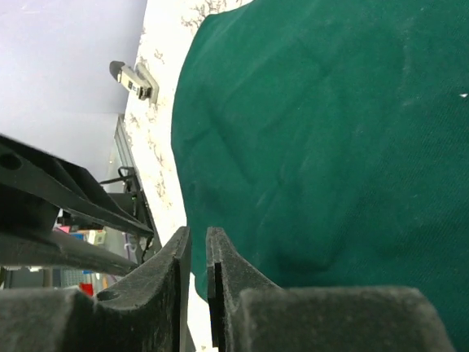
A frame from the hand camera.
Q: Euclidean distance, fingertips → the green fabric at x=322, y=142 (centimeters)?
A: 7
